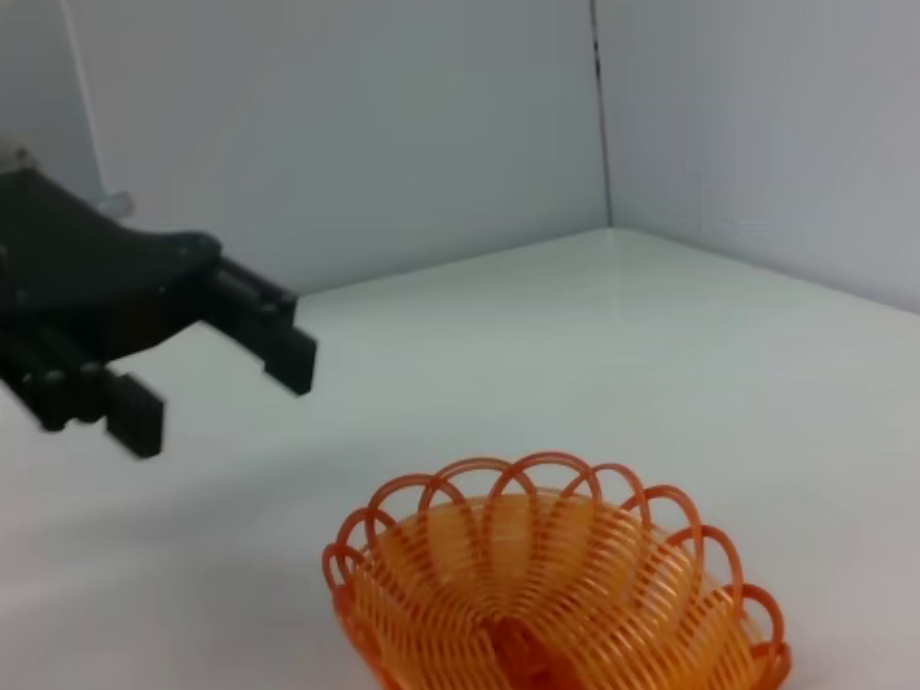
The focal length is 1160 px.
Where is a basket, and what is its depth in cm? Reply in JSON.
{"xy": [554, 616], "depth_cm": 38.6}
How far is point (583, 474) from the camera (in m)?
0.412
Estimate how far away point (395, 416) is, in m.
0.603
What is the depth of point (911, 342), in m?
0.606
